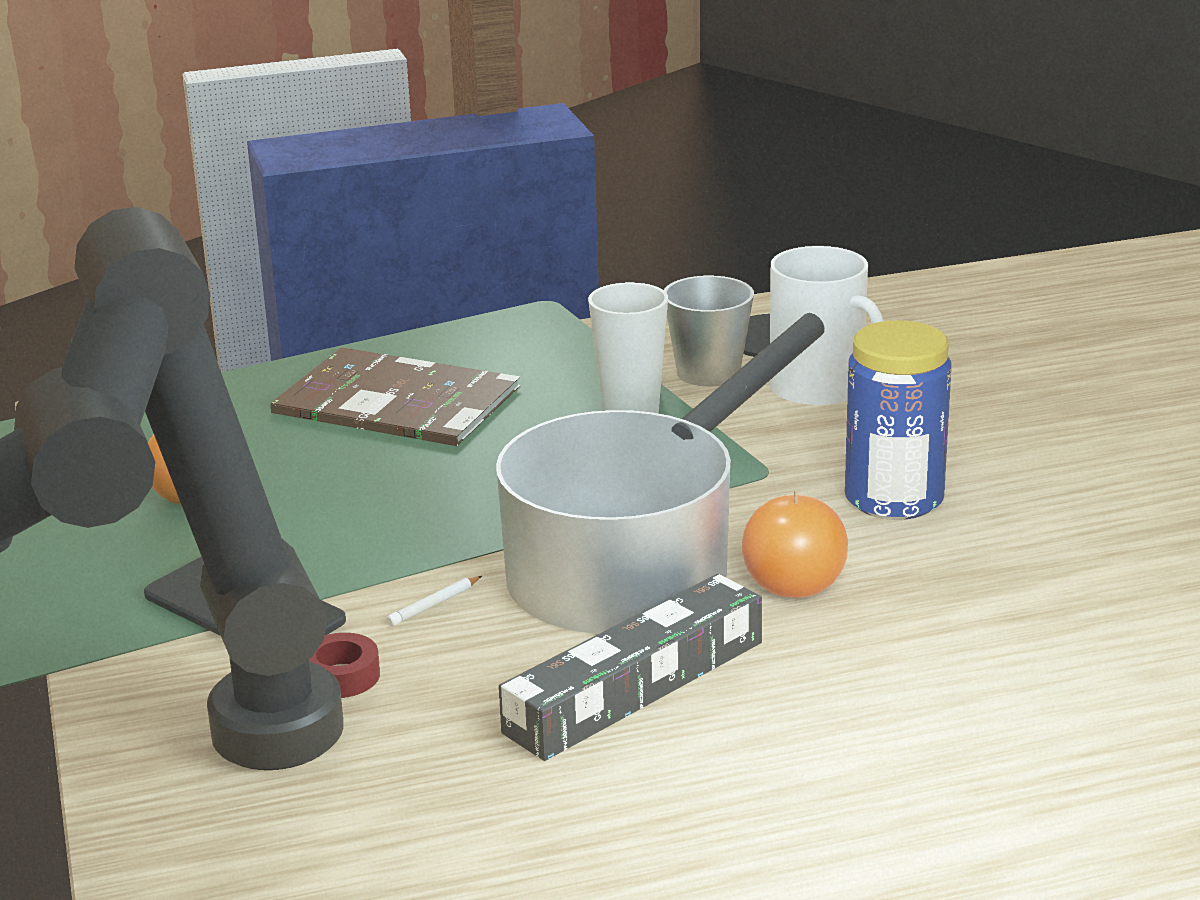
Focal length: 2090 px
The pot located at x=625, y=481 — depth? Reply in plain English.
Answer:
Estimated at 1.61 meters.
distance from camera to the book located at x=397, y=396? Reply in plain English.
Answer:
Roughly 1.82 meters from the viewpoint.
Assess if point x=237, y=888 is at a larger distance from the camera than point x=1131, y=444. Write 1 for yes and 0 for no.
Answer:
0
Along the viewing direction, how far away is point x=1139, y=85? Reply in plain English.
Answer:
Its depth is about 4.94 meters.
